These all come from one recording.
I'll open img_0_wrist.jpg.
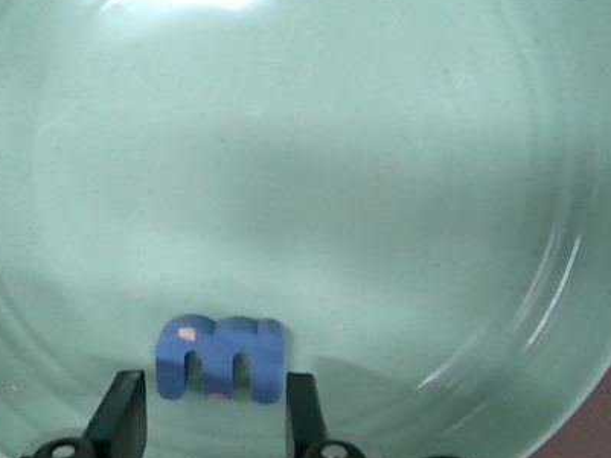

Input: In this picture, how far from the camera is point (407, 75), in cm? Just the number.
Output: 15.4
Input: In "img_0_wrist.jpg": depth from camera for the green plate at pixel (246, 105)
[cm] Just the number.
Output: 15.6
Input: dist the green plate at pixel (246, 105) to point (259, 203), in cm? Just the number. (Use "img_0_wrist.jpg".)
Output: 2.7
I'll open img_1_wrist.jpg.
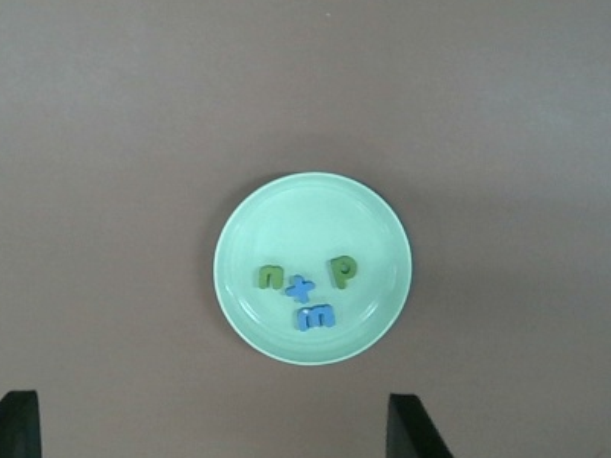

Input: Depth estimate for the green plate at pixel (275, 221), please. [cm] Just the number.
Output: 61.1
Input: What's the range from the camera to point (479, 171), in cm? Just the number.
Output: 63.1
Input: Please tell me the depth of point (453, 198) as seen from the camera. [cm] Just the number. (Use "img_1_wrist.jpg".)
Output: 63.3
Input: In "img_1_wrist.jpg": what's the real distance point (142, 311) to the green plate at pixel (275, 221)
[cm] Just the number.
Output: 17.0
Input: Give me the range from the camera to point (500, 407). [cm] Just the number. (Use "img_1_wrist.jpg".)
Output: 67.9
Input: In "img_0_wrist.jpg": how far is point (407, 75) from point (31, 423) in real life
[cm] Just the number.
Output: 14.3
